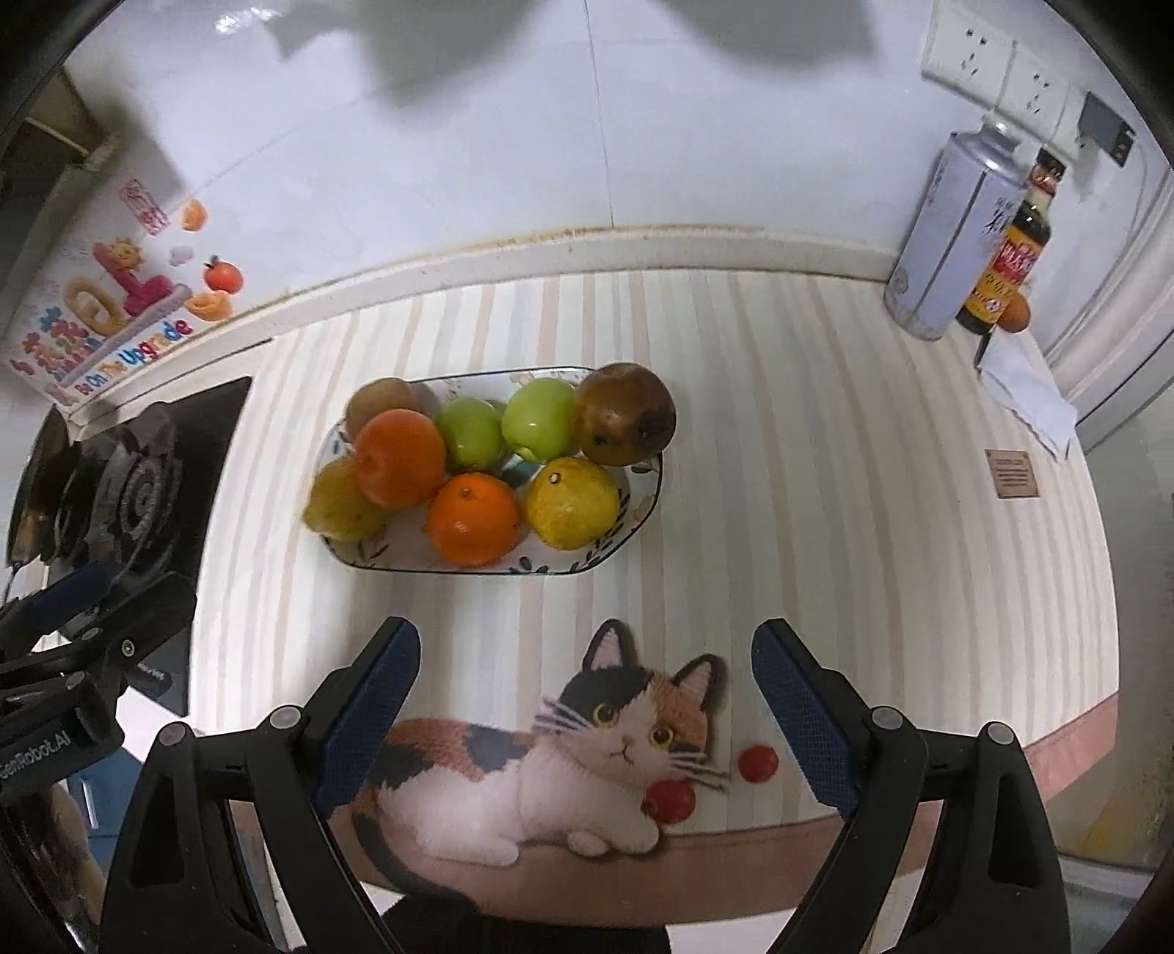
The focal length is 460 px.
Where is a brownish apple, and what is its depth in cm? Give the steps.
Pixel: (625, 412)
Edge pixels: (572, 414), (676, 414)
Span in the image = 676 - 572 = 104 px
Physical span ≈ 6.2 cm
Depth = focal length × physical span / span in the image = 460 × 6.2 / 104 = 27.4 cm
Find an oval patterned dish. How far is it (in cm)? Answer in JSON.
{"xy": [401, 548], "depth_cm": 31.6}
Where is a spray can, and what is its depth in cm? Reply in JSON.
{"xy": [927, 293], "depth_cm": 30.0}
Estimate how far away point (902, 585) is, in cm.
27.3
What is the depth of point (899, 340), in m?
0.347
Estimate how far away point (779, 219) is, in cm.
34.4
